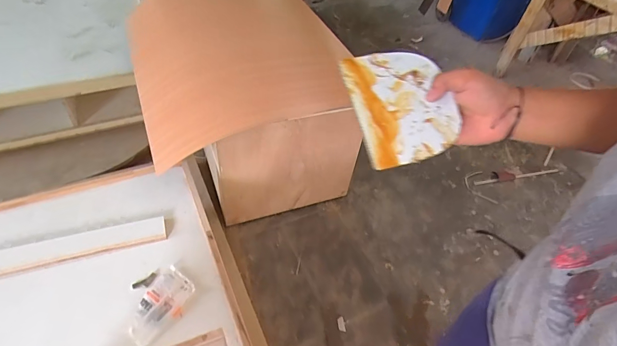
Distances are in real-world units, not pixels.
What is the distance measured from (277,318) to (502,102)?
1108mm

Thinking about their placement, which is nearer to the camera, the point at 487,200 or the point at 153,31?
the point at 153,31

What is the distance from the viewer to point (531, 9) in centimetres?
232.1

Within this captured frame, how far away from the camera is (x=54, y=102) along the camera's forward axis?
153.4 centimetres

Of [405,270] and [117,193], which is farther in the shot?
[405,270]

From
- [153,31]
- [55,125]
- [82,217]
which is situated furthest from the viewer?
[55,125]

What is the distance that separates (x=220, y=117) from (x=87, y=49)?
1.01 m

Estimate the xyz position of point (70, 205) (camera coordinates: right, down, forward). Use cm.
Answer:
(-71.2, 9.9, 105.8)

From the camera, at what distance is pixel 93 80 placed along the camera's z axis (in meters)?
1.51

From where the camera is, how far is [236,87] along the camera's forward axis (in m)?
1.18

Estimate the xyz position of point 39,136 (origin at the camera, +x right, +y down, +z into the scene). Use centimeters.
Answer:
(-122.4, -16.7, 160.4)

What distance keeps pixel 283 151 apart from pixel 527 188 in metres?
1.39

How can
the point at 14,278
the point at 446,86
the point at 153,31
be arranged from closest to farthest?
the point at 446,86 < the point at 14,278 < the point at 153,31

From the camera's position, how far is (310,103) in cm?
119.4

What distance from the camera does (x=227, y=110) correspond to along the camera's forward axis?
117.3 centimetres

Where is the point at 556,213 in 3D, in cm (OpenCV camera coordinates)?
(130.0, 21.1, 184.5)

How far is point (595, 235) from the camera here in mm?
265

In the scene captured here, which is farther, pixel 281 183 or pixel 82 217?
pixel 281 183

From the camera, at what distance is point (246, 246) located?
1.46 meters

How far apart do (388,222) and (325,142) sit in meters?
0.55

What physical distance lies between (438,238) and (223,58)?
1270 millimetres

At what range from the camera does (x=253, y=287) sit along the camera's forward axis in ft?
4.40

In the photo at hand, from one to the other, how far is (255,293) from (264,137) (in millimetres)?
592
